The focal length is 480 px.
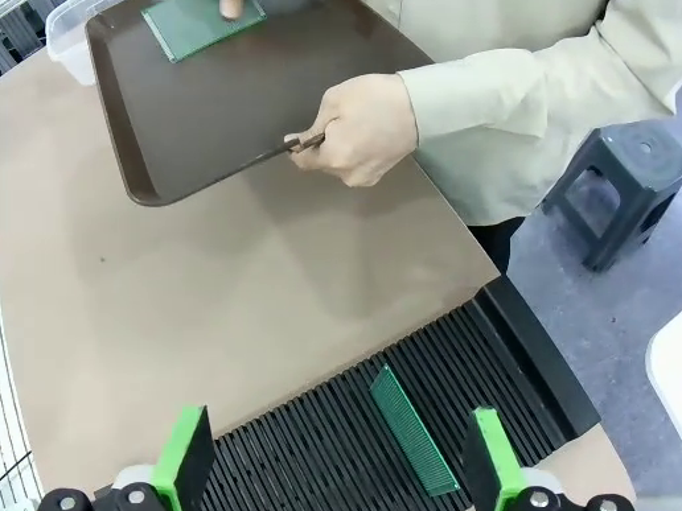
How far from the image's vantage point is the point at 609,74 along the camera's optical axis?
1.215 feet

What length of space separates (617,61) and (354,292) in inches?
14.34

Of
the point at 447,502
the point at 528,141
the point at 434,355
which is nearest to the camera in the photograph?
the point at 447,502

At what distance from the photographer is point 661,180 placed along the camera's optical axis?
3.595 ft

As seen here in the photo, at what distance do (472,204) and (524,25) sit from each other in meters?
0.272

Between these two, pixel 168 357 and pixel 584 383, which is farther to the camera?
pixel 584 383

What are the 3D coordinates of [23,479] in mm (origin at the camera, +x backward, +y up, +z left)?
(-568, -348, 504)

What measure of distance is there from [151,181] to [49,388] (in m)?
0.313

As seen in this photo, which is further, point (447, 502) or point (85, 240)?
point (85, 240)

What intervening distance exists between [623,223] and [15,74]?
1.579 metres

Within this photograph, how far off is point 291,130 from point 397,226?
0.183 metres

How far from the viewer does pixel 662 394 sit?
0.435 metres

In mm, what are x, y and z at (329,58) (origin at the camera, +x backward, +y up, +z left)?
(-472, 208, 11)

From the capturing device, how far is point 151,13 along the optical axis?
484mm

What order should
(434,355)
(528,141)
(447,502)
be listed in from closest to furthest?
(447,502) < (434,355) < (528,141)

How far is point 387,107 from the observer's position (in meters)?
0.349

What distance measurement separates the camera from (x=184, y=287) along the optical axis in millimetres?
539

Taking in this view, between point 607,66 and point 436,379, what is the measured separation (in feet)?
1.137

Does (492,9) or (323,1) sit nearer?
(492,9)

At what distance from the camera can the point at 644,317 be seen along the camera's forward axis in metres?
1.303

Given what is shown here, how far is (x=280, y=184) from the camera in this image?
0.588m

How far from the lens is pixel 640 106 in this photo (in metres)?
0.383

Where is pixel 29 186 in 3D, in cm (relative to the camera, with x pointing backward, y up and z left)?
(-64.1, 11.8, 49.6)
